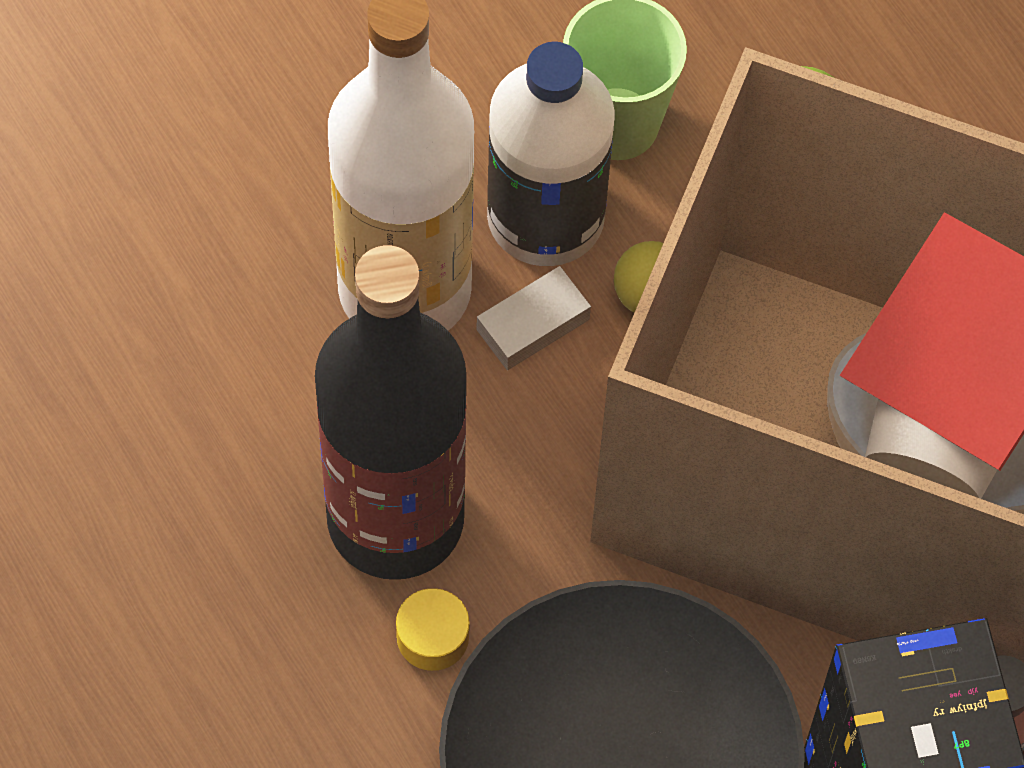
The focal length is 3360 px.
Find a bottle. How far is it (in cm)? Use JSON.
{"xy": [404, 164], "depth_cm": 171.4}
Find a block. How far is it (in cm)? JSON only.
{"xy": [533, 318], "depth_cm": 188.4}
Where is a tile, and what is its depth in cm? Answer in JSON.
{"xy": [953, 343], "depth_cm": 170.6}
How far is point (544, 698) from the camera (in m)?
1.802
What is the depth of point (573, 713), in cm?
180.3
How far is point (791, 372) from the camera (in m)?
1.890
